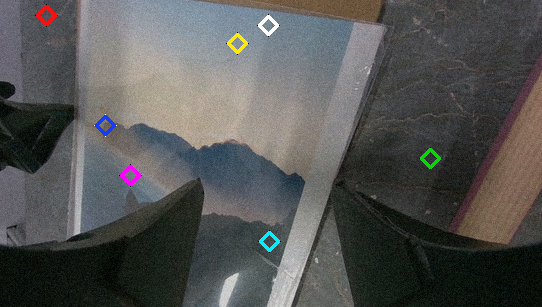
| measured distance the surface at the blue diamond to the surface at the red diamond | 17.8 cm |
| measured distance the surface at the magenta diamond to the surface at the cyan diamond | 16.5 cm |
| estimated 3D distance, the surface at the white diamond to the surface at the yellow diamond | 2.5 cm |
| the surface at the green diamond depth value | 13.2 cm |
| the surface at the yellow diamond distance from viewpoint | 18.1 cm |
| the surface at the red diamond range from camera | 33.0 cm |
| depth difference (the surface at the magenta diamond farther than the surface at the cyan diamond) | 8.4 cm |
